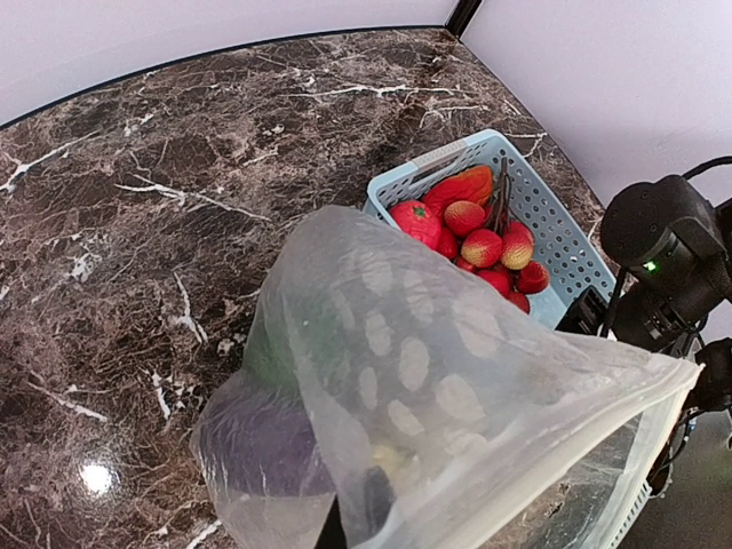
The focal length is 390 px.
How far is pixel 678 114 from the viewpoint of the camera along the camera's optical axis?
1.451 feet

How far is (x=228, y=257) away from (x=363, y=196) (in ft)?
0.533

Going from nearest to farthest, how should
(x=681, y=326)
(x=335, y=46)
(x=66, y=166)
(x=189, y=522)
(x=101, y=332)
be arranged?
(x=681, y=326), (x=189, y=522), (x=101, y=332), (x=66, y=166), (x=335, y=46)

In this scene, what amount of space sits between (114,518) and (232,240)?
27.3 cm

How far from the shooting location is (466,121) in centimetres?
54.0

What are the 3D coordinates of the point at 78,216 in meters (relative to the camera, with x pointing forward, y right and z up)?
(0.321, -0.277, 0.059)

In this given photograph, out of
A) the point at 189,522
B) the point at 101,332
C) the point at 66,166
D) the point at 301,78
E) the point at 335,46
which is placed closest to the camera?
the point at 189,522

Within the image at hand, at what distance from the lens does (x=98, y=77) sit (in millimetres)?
400

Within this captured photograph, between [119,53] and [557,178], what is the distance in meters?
0.666

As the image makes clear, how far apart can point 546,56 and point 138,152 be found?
69.4 cm

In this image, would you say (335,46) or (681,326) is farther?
(335,46)

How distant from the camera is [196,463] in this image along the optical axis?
0.274 m

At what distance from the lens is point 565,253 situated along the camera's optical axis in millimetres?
412

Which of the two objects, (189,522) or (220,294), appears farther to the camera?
(220,294)

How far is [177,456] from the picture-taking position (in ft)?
0.889

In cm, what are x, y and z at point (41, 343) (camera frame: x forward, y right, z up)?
(26.7, -27.8, -6.0)

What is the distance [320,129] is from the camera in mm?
447

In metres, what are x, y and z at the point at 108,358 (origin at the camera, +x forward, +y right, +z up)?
(0.283, -0.211, -0.070)

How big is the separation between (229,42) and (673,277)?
59.9 cm

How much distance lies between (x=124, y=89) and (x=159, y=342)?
1.075ft

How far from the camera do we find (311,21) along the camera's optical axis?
53.3 centimetres

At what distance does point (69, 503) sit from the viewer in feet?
0.733

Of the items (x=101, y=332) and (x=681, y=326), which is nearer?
(x=681, y=326)
